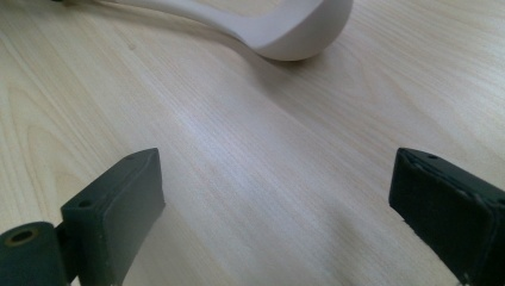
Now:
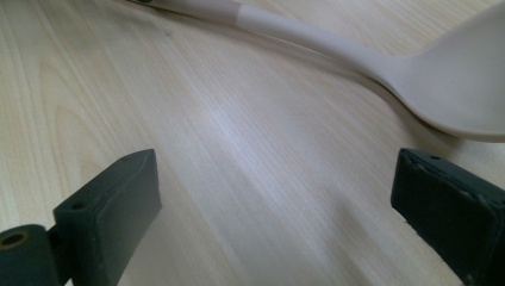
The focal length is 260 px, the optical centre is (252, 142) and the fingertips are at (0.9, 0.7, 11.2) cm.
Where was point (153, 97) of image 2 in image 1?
[121, 106]
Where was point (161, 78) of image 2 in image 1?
[127, 88]
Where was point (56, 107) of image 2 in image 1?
[27, 126]
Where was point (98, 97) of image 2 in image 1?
[68, 112]
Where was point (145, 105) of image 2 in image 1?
[114, 114]
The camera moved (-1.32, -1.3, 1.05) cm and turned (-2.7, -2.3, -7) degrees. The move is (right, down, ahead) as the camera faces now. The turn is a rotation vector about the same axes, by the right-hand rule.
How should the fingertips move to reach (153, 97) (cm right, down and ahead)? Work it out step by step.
In image 1: (121, 106)
Lens distortion: small
Corrected for the turn = (121, 106) rotated by (2.7, 2.3, 7) degrees = (139, 79)
Disparity in y = 79 - 97 = -18 px
Pixels from centre = 79 - 142 = -63 px
Depth = (focal length * move down - pixels from centre * move ahead) / disparity = (260 * (-1.3) - (-63) * 1.05) / (-18) = (-338 - (-66.15)) / (-18) = -271.85 / (-18) = 15.1 cm
Right of the camera = (x - centre x) * depth / focal length = (153 - 252) * 15.1 / 260 = -5.7 cm
Down from the camera = (y - centre y) * depth / focal length = (97 - 142) * 15.1 / 260 = -2.6 cm
Offset = (right, down, depth) - fingertips = (-5.7, -2.6, 15.1) - (0.9, 0.7, 11.2) = (-6.6, -3.3, 3.9) cm
If I closed now, would that point be between the fingertips? no
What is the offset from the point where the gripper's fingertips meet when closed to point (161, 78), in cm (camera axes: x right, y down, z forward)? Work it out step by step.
In image 1: (127, 88)
Lens distortion: small
Corrected for the turn = (127, 88) rotated by (2.7, 2.3, 7) degrees = (146, 62)
Disparity in y = 62 - 78 = -16 px
Pixels from centre = 62 - 142 = -80 px
Depth = (focal length * move down - pixels from centre * move ahead) / disparity = (260 * (-1.3) - (-80) * 1.05) / (-16) = (-338 - (-84)) / (-16) = -254 / (-16) = 15.9 cm
Right of the camera = (x - centre x) * depth / focal length = (161 - 252) * 15.9 / 260 = -5.6 cm
Down from the camera = (y - centre y) * depth / focal length = (78 - 142) * 15.9 / 260 = -3.9 cm
Offset = (right, down, depth) - fingertips = (-5.6, -3.9, 15.9) - (0.9, 0.7, 11.2) = (-6.5, -4.6, 4.7) cm
If I closed now, would that point be between the fingertips? no
